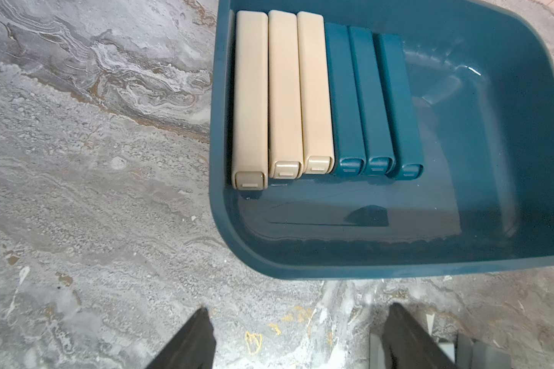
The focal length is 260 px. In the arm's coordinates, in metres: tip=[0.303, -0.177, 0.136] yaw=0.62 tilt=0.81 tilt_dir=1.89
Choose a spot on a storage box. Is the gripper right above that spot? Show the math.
Storage box: at (535, 134)
Where the gripper would land: (255, 280)
Offset right in the picture ≈ 0.288 m
Offset up in the picture ≈ 0.133 m
Picture right, in the arm's axes = (cos(yaw), sin(yaw)) = (cos(0.62), sin(0.62)) = (0.814, 0.581)
Picture up, in the arm's axes = (-sin(yaw), cos(yaw)) = (-0.581, 0.814)
Move = offset right * picture right + offset up * picture up = 0.288 * (0.814, 0.581) + 0.133 * (-0.581, 0.814) = (0.157, 0.276) m
New position = tip + move = (0.303, -0.177) + (0.157, 0.276) = (0.460, 0.099) m
Length of the move = sqrt(0.157^2 + 0.276^2) = 0.318 m
Lined up (within 0.02 m)? 0.318 >= 0.02, so no
